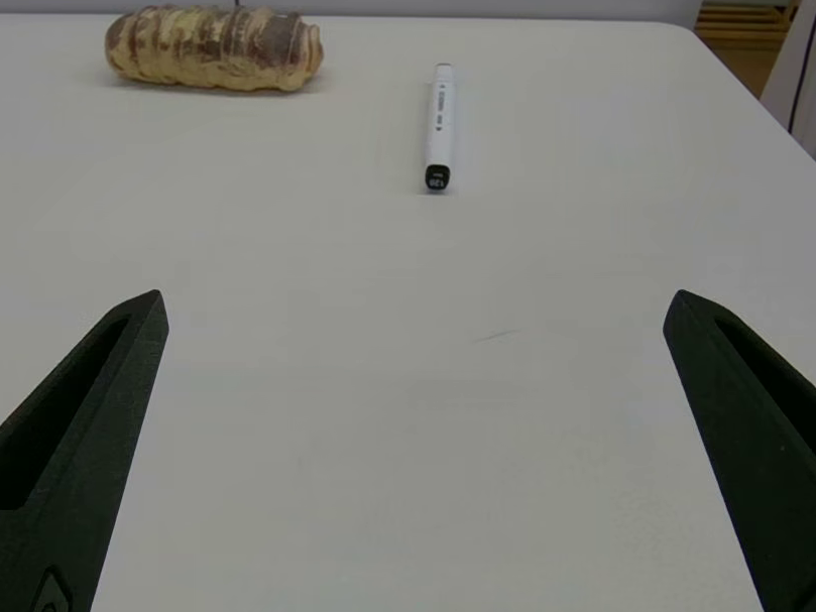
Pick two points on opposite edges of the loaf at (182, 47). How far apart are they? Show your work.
Real size: about 15.6 cm
Endpoints: (104, 46), (322, 51)
Size in pixels = sqrt((322 - 104)^2 + (51 - 46)^2) = 218 px
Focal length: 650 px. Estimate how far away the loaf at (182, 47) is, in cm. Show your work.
Depth = focal length * real size / size in pixels = 650 * 15.6 / 218 = 46.5 cm
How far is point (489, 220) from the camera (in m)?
0.352
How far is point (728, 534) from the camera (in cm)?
21.4
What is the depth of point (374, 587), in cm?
20.2
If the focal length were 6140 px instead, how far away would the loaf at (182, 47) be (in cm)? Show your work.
Depth = focal length * real size / size in pixels = 6140 * 15.6 / 218 = 439.4 cm
